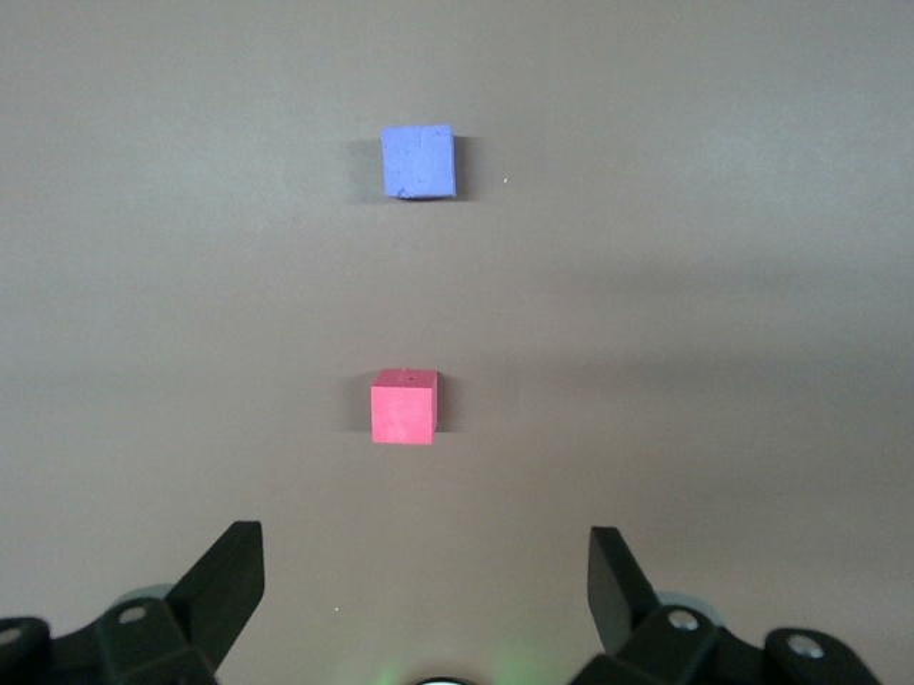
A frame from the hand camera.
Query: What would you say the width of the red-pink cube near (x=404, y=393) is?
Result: 6.3 cm.
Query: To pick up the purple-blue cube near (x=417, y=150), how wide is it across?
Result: 6.0 cm.
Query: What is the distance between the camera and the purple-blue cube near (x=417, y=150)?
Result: 48.4 cm.
